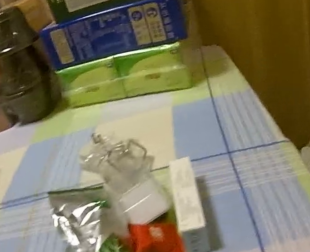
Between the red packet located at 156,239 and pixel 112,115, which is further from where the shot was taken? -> pixel 112,115
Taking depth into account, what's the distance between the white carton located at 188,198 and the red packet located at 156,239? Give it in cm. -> 5.6
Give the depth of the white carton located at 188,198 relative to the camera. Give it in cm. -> 35.7
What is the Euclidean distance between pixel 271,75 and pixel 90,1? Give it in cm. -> 54.2
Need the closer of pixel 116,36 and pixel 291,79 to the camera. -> pixel 116,36
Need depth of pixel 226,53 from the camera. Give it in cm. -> 79.0
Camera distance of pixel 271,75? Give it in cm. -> 91.3
